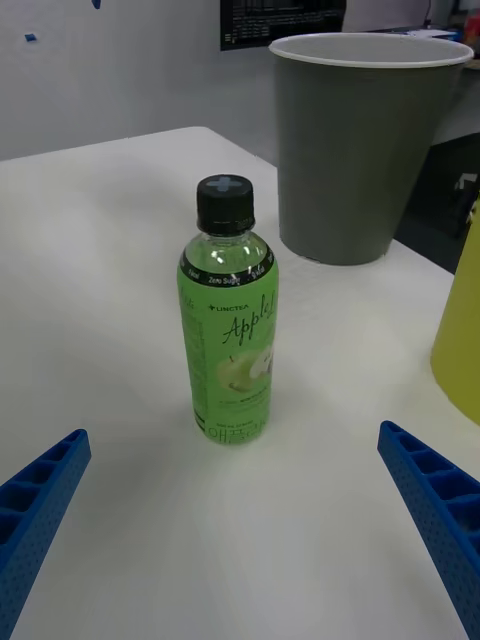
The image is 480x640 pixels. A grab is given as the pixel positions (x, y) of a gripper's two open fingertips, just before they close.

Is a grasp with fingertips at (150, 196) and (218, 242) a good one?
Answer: No

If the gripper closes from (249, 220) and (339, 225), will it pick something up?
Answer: No

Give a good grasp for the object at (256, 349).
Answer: [[177, 242], [274, 245]]

